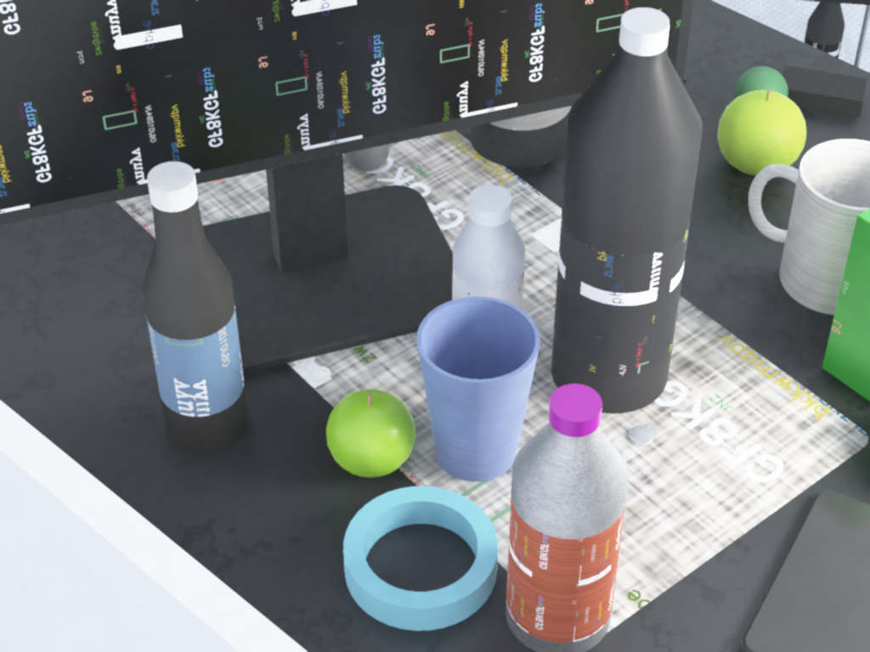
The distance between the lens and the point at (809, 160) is 125.4 centimeters.
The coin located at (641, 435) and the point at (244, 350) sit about 30.4 centimeters from each other.
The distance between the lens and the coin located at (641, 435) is 118.2 centimeters.
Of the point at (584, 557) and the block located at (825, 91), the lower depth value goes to the point at (584, 557).
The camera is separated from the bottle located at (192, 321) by 108.2 centimeters.
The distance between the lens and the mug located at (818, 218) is 122.4 centimeters.
